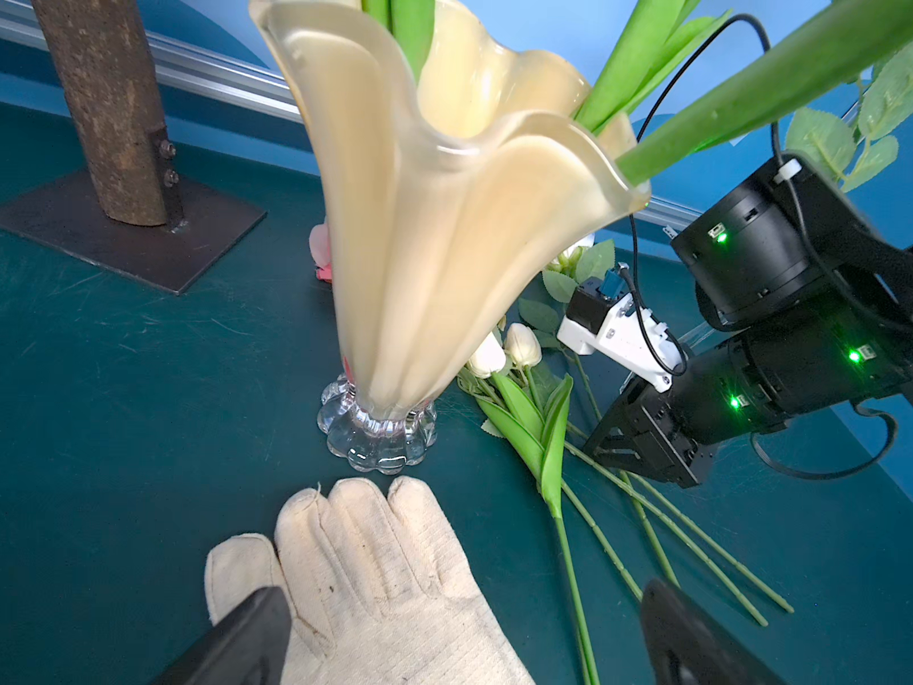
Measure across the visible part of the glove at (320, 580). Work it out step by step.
True size ≈ 14.6 cm
Opposite edges: (205, 580), (474, 580)
Apparent size = 474 - 205 = 269 px
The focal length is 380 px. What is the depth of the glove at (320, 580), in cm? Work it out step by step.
Distance from the camera = focal length · true size / apparent size = 380 · 14.6 / 269 = 20.6 cm
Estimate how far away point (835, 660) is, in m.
0.309
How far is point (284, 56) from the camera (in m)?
0.117
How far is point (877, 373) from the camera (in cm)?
18.3
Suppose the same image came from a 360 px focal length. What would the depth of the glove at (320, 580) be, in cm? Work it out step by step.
Distance from the camera = focal length · true size / apparent size = 360 · 14.6 / 269 = 19.5 cm
